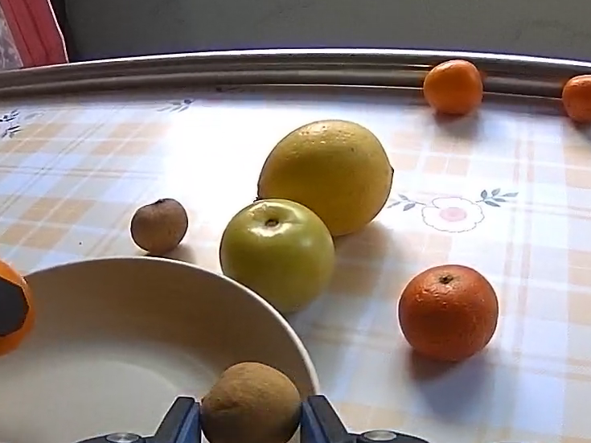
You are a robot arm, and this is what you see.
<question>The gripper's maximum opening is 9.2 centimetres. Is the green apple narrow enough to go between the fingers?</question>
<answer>yep</answer>
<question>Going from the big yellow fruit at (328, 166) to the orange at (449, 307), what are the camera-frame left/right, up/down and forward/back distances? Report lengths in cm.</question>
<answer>right 3.5 centimetres, down 5.7 centimetres, back 5.3 centimetres</answer>
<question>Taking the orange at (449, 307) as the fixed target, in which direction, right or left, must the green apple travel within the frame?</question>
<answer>right</answer>
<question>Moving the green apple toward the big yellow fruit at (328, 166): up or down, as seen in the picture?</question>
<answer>up</answer>
